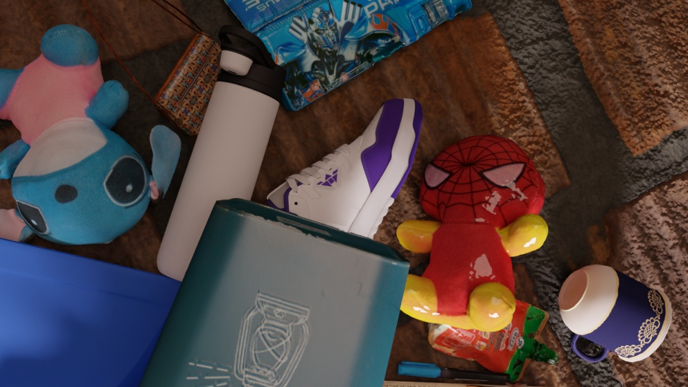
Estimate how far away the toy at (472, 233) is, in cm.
64.1
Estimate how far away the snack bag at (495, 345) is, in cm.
68.6
